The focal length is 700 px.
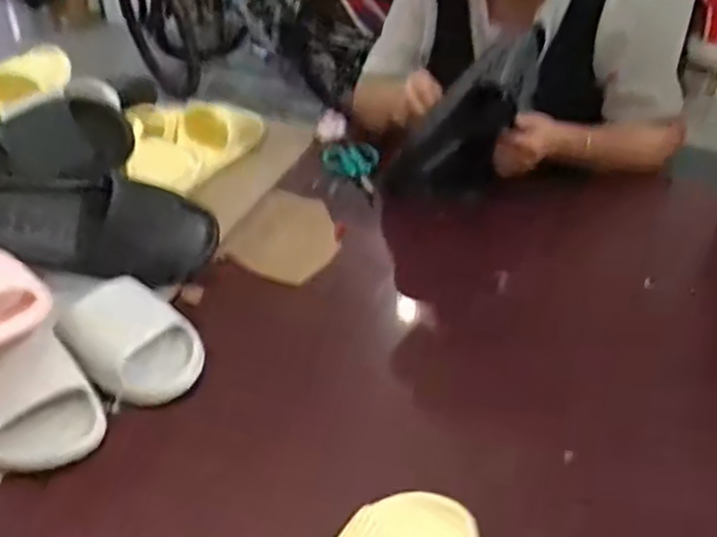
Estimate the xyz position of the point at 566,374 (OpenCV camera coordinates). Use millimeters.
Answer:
(313, 159, 1053)

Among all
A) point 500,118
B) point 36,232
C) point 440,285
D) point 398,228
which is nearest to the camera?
point 36,232

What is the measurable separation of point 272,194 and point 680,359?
0.630 meters

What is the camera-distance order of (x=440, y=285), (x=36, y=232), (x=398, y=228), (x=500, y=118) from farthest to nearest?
(x=440, y=285)
(x=398, y=228)
(x=500, y=118)
(x=36, y=232)

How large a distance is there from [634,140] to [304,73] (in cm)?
201.4

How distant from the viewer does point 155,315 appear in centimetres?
71.1

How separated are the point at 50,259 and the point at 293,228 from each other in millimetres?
293

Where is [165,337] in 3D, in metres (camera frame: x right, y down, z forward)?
(-0.194, 0.069, 0.703)

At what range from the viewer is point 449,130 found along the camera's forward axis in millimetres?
911

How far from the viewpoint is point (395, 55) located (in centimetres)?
114.3

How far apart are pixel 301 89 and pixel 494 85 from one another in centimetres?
210.7

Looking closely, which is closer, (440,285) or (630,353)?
(630,353)

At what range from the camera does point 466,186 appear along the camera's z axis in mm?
1004

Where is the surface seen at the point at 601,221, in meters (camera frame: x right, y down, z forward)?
(0.388, -0.074, 1.117)

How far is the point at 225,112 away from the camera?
1.106 meters

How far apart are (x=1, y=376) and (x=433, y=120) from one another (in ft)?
1.888

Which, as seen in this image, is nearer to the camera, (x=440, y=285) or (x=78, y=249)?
(x=78, y=249)

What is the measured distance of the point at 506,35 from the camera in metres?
0.904

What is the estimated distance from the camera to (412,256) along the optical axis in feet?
3.635

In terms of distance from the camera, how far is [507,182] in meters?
1.018

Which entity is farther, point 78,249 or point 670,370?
point 670,370

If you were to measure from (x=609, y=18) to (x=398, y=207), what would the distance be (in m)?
0.404

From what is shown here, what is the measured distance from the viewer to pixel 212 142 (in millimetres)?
1106
